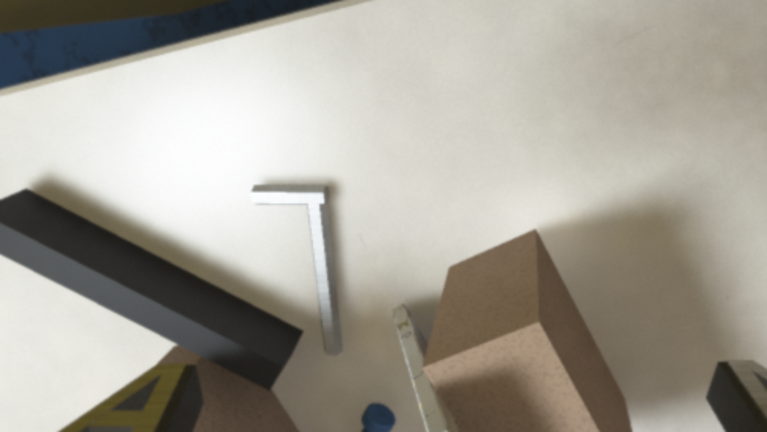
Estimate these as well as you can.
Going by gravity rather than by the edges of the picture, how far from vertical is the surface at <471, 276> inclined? 0°.
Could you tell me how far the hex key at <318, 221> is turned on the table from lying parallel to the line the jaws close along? 86°.
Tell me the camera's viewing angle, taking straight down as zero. 25°.
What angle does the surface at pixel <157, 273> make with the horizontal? 90°.
